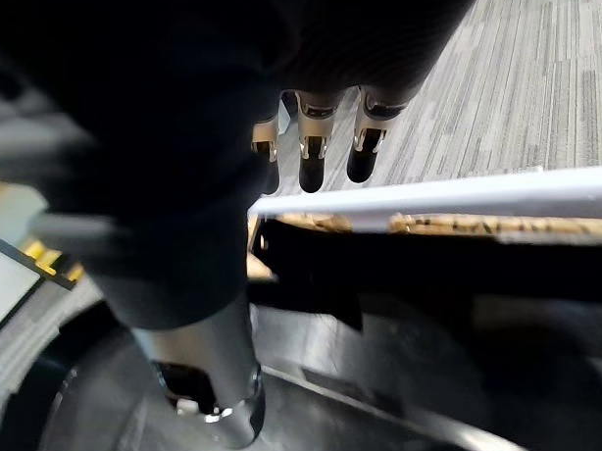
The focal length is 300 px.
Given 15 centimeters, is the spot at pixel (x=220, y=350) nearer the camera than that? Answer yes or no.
yes

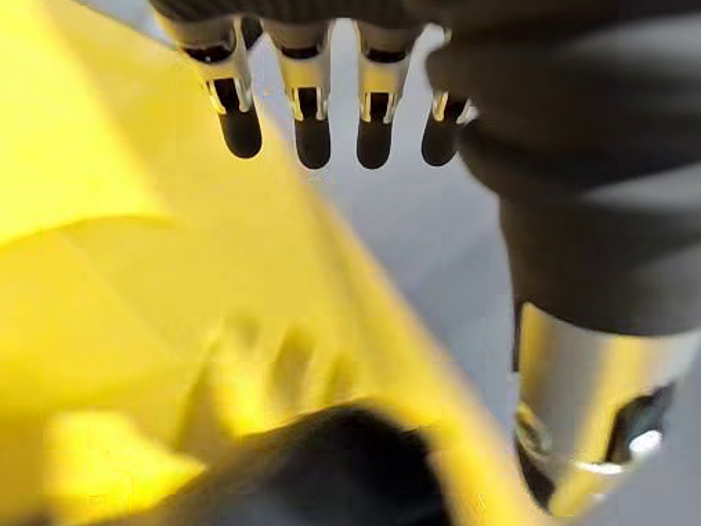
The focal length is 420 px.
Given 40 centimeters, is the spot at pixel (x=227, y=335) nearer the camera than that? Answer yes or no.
yes

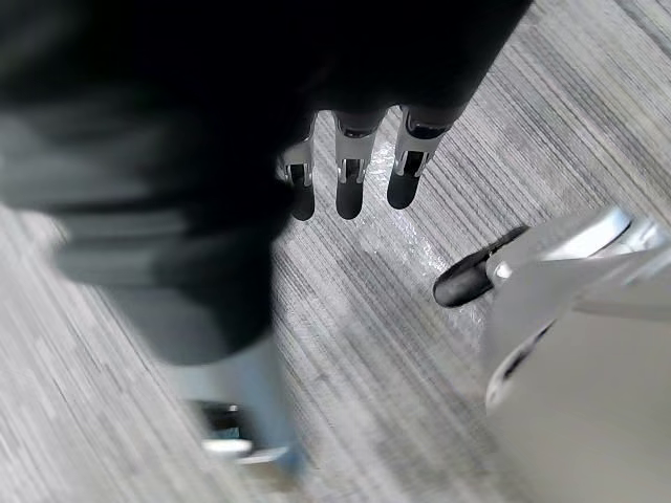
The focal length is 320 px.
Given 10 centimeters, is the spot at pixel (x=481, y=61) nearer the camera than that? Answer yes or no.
yes

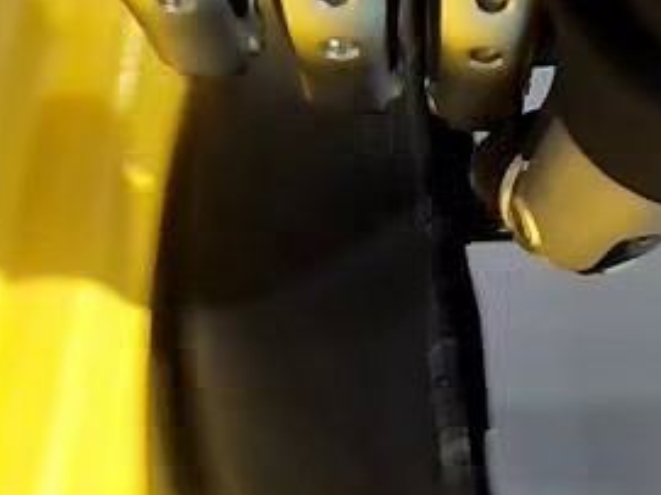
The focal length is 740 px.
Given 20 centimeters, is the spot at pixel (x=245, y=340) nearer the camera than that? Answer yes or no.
yes

